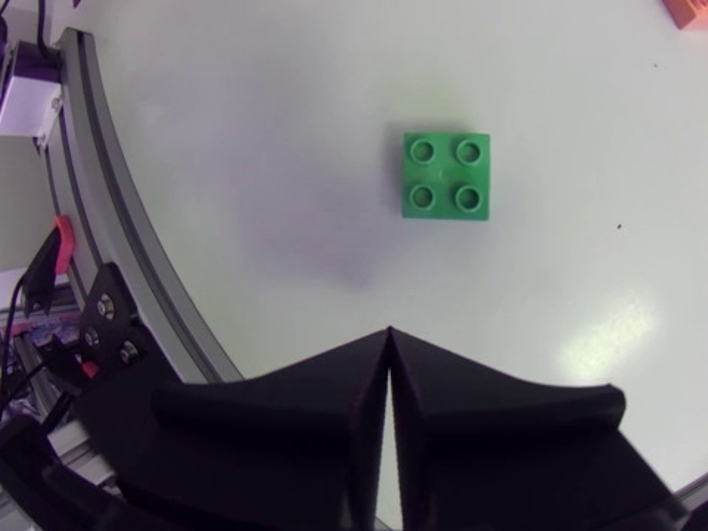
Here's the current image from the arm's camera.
Question: Measure the width of the small green brick seen at [444, 170] from the image. Answer in a sentence.
Answer: A gripper closing on the small green brick seen at [444, 170] needs an opening of about 3.1 centimetres.

